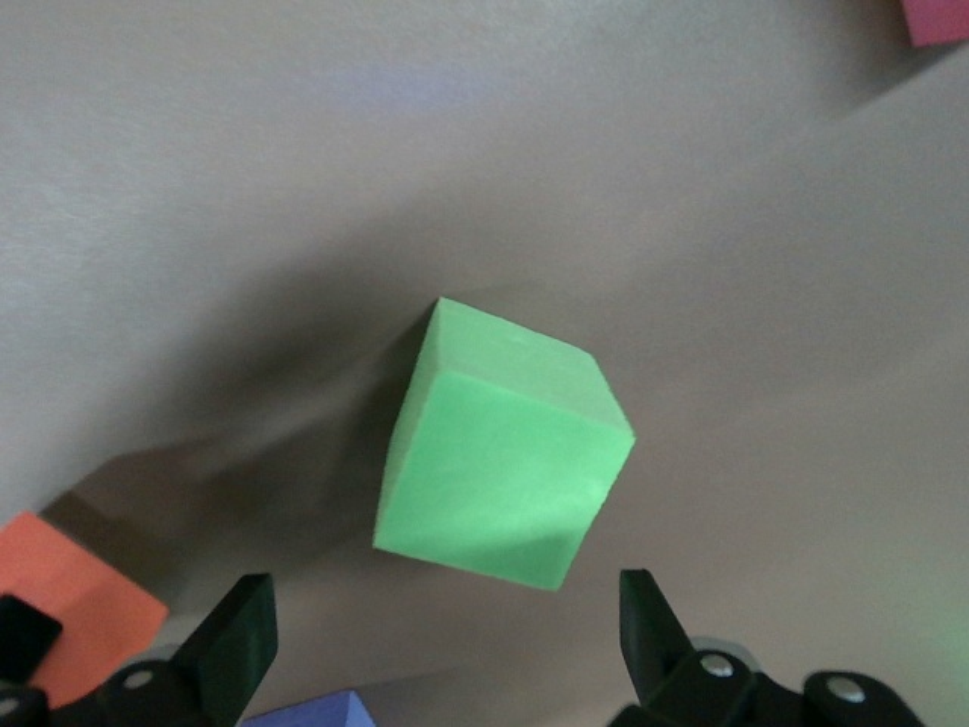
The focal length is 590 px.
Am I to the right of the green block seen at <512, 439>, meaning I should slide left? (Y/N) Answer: N
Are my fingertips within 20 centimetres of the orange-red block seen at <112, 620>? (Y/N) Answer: Y
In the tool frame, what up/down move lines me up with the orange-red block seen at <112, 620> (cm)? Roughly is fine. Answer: 2 centimetres down
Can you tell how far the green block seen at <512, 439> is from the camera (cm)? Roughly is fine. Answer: 15 centimetres
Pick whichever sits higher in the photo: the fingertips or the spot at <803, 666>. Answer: the fingertips
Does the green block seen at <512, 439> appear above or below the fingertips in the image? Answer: above
